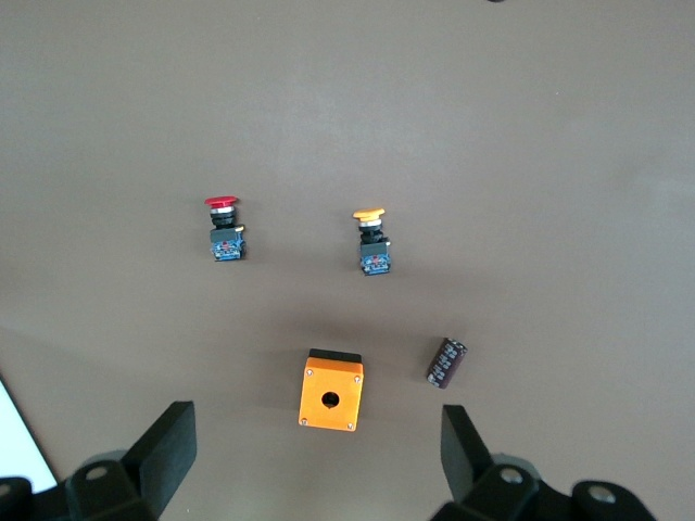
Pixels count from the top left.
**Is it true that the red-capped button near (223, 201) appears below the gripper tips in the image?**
No.

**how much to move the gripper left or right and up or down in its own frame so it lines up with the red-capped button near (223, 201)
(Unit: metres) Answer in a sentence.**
The sideways and vertical offset from the gripper's axis to the red-capped button near (223, 201) is 0.139 meters left and 0.093 meters up.

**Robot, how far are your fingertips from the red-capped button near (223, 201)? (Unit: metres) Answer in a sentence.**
The gap between the jaw tips and the red-capped button near (223, 201) is about 0.394 meters.

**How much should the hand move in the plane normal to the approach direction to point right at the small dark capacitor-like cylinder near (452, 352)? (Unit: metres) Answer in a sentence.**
In gripper coordinates, pointing the fingers straight at the small dark capacitor-like cylinder near (452, 352) calls for a shift of 0.147 meters right and 0.102 meters down.

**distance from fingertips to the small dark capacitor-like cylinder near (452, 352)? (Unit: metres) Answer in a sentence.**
The small dark capacitor-like cylinder near (452, 352) lies roughly 0.413 meters from the fingertips.

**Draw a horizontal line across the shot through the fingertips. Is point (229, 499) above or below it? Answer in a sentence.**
Point (229, 499) appears below the fingertips in the shot.

